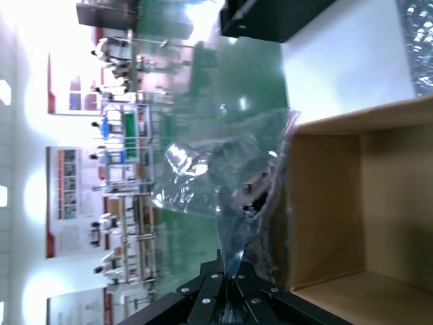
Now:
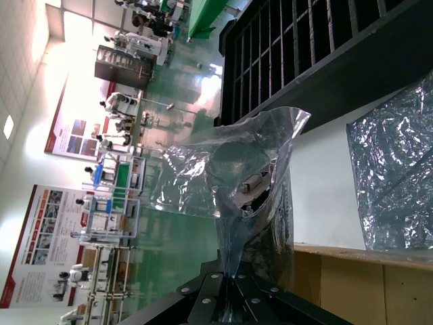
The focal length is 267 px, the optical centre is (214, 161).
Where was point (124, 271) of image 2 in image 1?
[149, 214]
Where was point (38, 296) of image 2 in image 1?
[78, 245]
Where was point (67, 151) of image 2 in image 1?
[70, 109]
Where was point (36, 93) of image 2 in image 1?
[22, 51]
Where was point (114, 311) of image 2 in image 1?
[147, 249]
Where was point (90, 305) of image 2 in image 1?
[125, 246]
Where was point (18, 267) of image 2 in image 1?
[53, 223]
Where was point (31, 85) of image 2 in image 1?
[14, 43]
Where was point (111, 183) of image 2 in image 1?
[121, 135]
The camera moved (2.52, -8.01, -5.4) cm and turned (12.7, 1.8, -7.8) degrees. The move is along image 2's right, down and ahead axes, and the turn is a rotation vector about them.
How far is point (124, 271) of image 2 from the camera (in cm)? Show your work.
Match in image 1: (149, 214)
Lens distortion: small
Corrected for the turn = (149, 214) rotated by (-12.7, -1.8, 7.8) degrees = (124, 269)
Shift in y = 269 − 271 = -2 px, too small to triangulate
Depth ≈ 586.5 cm
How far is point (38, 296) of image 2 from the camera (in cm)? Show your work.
Match in image 1: (78, 245)
Lens distortion: small
Corrected for the turn = (78, 245) rotated by (-12.7, -1.8, 7.8) degrees = (38, 295)
Shift in y = 295 − 296 = -1 px, too small to triangulate
Depth ≈ 562.7 cm
